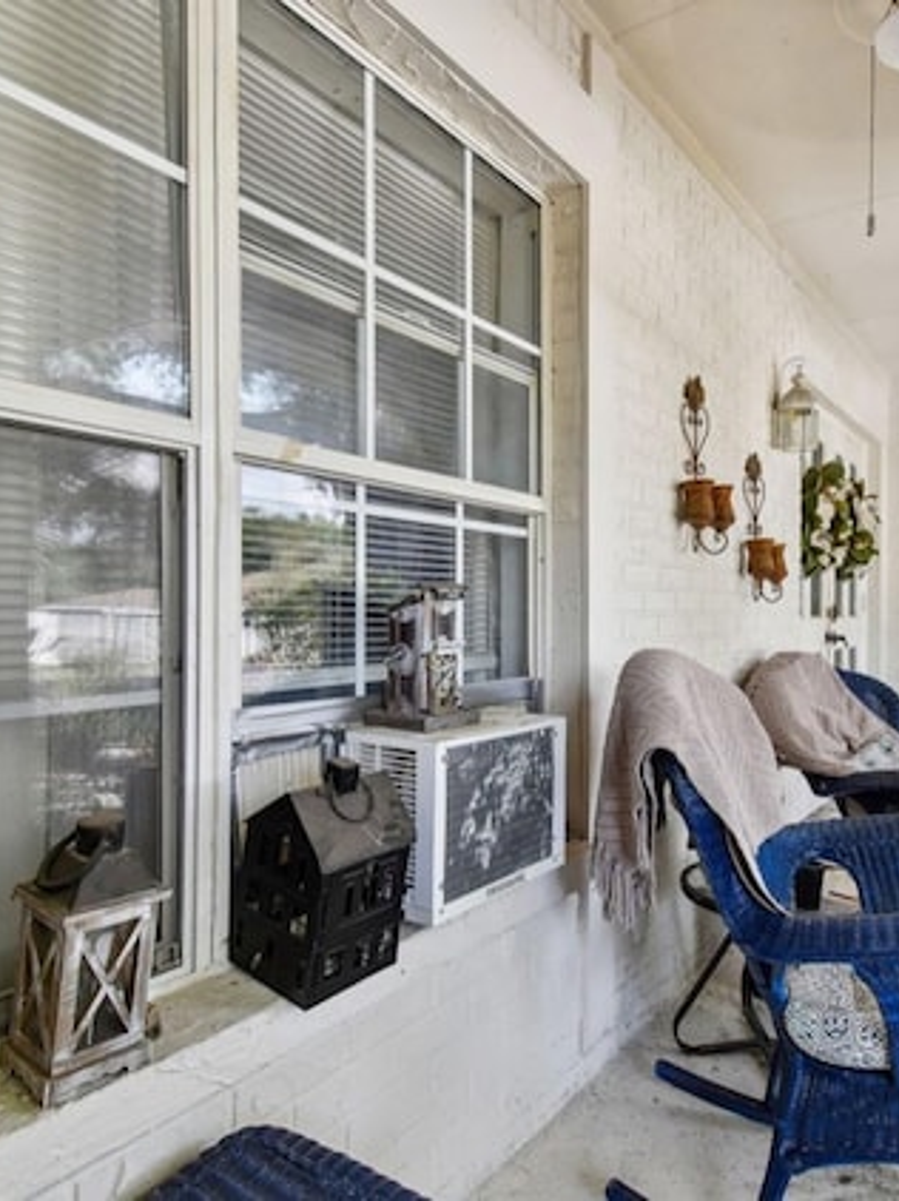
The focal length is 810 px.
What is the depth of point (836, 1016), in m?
1.481
